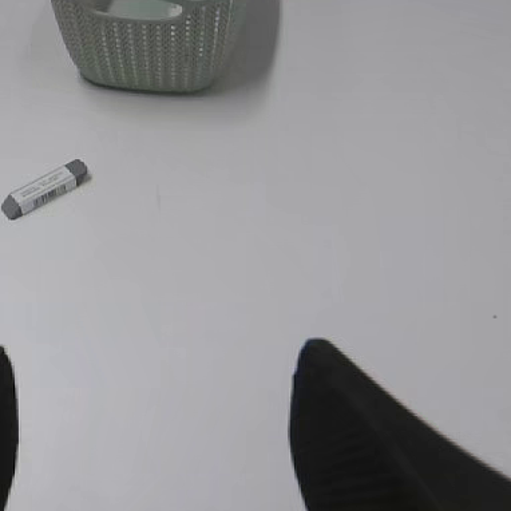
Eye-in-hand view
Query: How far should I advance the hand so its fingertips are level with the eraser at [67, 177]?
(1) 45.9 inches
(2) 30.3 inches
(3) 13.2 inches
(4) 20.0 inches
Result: 3
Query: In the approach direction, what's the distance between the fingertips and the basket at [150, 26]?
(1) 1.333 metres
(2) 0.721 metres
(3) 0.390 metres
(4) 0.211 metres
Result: 3
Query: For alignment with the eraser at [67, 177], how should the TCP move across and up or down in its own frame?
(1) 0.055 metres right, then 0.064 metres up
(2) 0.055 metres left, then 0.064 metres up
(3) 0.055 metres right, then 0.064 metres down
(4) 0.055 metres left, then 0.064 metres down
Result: 4
